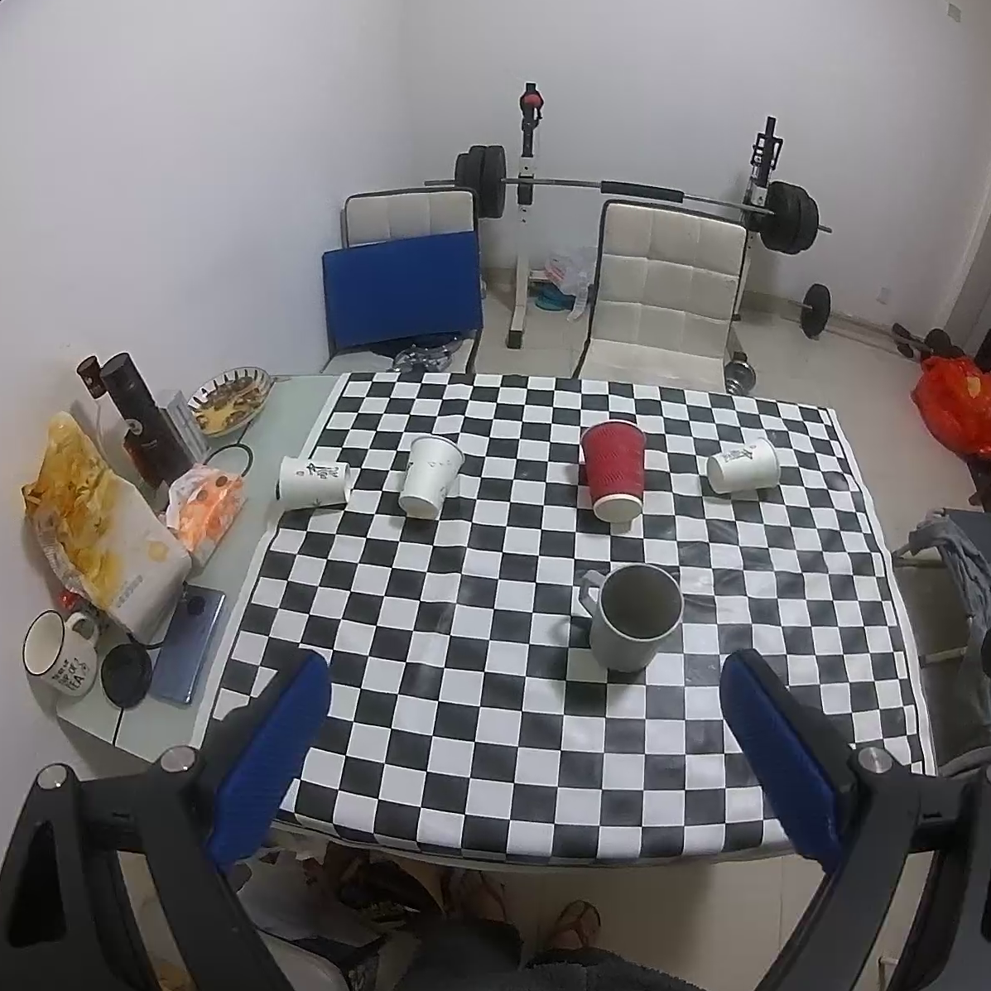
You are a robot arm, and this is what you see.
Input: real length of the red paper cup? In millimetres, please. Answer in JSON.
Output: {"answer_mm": 125}
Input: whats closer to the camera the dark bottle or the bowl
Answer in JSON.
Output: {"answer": "dark bottle"}
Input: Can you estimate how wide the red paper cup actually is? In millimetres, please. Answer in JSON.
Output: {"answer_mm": 76}
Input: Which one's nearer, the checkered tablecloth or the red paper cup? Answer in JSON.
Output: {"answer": "checkered tablecloth"}
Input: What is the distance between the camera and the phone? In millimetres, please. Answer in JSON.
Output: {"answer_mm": 489}
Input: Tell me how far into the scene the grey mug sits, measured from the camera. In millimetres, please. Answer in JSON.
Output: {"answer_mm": 486}
